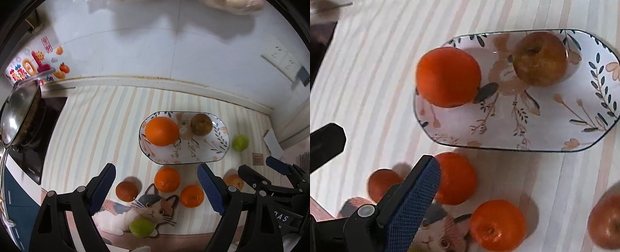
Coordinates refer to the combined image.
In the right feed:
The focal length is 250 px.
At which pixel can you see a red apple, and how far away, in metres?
(614,223), 0.189 metres

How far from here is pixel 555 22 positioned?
32.3cm

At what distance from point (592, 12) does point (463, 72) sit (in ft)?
0.69

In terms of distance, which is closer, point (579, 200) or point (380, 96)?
point (579, 200)

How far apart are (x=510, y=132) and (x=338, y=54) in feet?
1.50

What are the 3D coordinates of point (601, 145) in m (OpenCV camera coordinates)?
(0.156, 0.026, 0.263)

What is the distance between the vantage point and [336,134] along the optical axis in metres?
0.14

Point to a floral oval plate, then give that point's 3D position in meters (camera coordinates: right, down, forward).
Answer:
(565, 127), at (0.117, 0.003, 0.278)

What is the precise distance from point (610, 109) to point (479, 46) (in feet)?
0.65

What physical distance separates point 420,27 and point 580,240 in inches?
16.39

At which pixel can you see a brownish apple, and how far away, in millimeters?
(540,58), 254 millimeters

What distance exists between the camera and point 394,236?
0.260 ft

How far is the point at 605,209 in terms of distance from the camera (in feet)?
0.67

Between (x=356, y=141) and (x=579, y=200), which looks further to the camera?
(x=356, y=141)

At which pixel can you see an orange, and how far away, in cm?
(497, 225), 25.0 cm

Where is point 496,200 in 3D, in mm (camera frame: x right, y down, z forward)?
(32, 85, 276)

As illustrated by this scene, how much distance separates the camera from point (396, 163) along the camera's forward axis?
379 mm

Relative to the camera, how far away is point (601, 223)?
19.8cm

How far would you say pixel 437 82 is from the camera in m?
0.29

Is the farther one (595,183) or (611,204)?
(595,183)

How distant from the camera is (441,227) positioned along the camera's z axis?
325 mm
